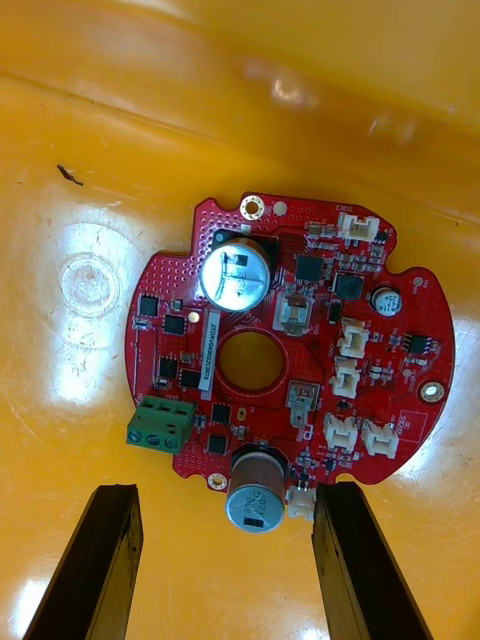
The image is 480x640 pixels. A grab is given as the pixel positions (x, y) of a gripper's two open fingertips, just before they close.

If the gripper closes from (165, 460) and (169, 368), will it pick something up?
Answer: Yes

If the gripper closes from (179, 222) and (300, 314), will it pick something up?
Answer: Yes

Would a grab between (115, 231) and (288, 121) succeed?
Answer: No

